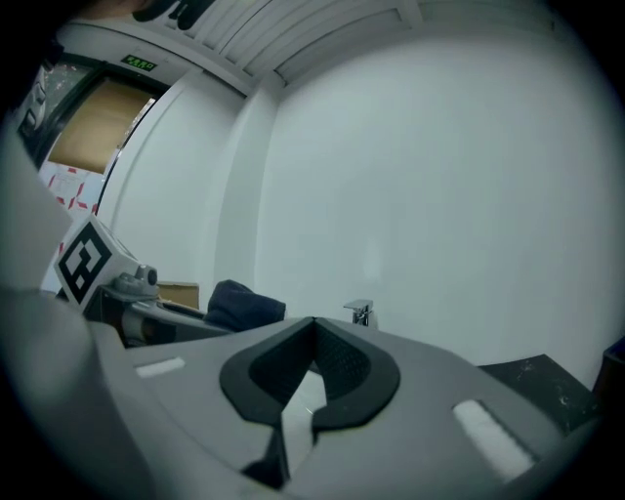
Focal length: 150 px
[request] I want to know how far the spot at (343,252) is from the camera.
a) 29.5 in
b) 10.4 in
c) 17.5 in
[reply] c)
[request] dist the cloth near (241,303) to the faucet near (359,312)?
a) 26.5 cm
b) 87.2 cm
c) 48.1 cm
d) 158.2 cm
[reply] a)
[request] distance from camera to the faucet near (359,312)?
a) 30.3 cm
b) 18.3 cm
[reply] a)
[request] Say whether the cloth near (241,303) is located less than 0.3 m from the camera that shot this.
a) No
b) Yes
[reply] b)
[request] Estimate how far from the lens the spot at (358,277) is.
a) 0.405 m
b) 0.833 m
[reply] a)
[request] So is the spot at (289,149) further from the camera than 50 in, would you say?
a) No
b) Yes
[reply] a)
